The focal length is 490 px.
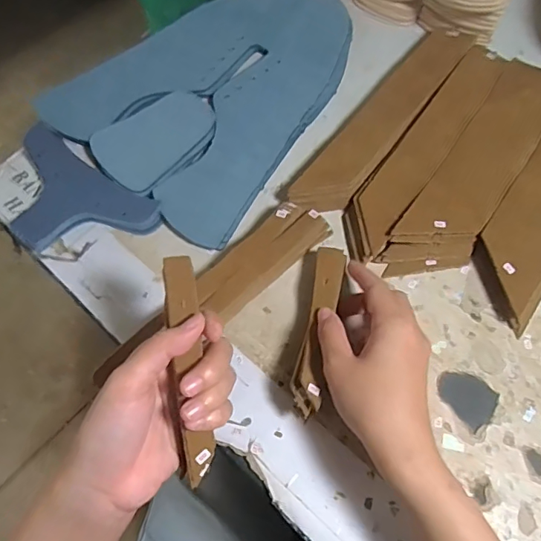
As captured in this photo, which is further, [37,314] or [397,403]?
[37,314]

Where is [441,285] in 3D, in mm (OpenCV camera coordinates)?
(136, 12, 388)

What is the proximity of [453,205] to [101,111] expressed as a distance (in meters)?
0.32

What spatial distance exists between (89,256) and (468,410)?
318mm

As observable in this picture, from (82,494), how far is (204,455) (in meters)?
0.07

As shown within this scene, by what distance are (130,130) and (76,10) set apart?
2007 mm

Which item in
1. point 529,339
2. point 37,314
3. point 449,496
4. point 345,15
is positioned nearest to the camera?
point 449,496

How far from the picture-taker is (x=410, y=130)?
42.6 centimetres

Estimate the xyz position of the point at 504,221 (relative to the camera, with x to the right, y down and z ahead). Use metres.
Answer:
(0.185, -0.039, 0.386)

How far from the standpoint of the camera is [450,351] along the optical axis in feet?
1.20

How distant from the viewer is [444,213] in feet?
1.26

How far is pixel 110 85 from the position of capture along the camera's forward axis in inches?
18.17

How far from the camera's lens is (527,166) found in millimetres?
406

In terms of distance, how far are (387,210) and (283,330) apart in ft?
0.42

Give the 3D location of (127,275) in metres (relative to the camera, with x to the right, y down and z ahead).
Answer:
(-0.116, 0.004, 0.397)

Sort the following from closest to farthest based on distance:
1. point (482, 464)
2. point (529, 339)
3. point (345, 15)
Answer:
point (482, 464) → point (529, 339) → point (345, 15)

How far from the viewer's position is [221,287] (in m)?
0.37

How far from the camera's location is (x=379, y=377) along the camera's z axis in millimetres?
285

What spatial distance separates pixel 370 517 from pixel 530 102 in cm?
37.1

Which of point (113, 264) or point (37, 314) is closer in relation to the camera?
point (113, 264)

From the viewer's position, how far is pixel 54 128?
0.44m

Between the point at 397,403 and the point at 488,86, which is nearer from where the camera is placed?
the point at 397,403

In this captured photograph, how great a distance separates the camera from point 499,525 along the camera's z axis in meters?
0.32
